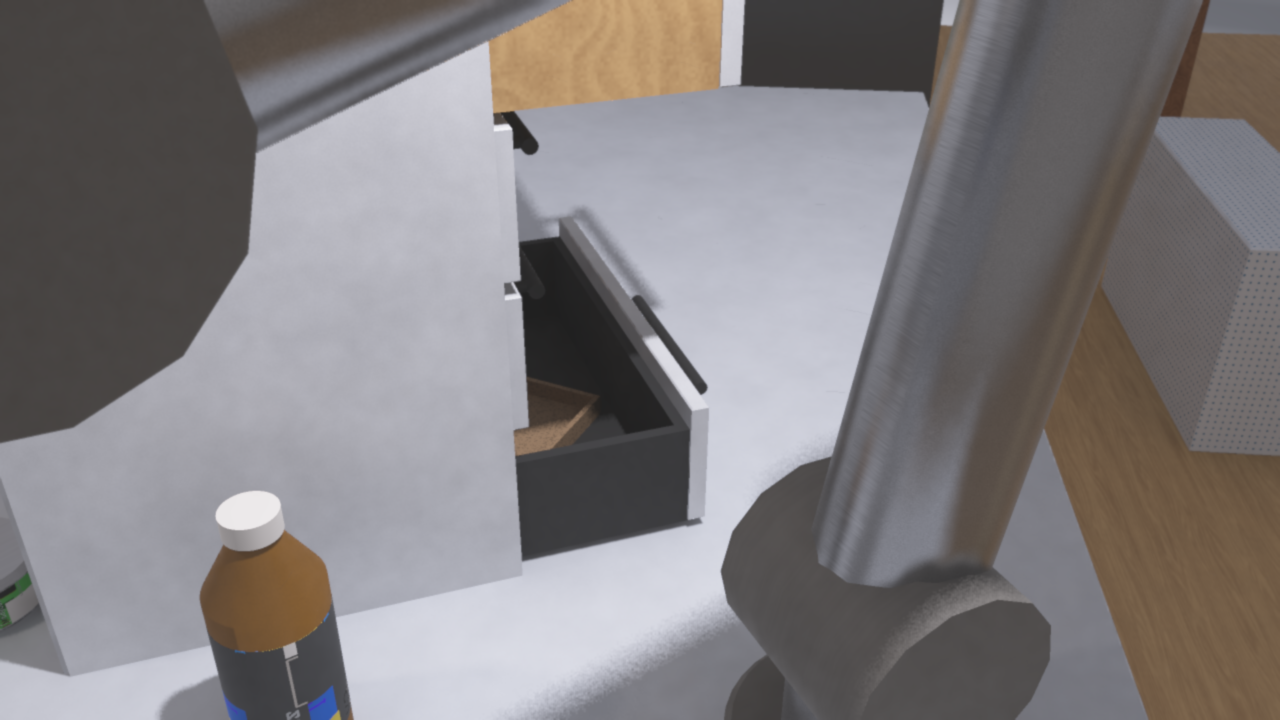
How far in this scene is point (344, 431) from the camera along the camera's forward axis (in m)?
0.65

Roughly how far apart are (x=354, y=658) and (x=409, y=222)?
10.51 inches

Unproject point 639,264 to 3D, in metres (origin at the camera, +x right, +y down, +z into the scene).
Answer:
(0.000, -0.094, 1.138)

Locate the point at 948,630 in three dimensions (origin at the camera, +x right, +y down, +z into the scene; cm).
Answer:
(12.9, 11.3, 48.3)

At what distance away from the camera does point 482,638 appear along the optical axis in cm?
70.0

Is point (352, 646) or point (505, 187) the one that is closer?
point (505, 187)

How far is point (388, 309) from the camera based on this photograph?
623 mm

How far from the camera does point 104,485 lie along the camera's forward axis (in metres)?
0.62

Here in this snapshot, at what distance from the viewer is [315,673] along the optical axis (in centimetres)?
58.7

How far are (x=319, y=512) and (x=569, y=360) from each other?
0.33 meters

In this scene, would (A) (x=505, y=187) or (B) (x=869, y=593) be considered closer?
(B) (x=869, y=593)

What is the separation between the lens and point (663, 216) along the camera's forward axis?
1.24 metres

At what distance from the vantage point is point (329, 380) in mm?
633

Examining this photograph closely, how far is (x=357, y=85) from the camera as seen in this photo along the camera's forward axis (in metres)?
0.25

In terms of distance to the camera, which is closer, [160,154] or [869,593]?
[160,154]

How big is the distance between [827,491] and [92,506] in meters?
0.39

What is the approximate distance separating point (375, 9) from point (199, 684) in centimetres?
54.1

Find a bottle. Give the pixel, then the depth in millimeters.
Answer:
(272, 619), 557 millimeters
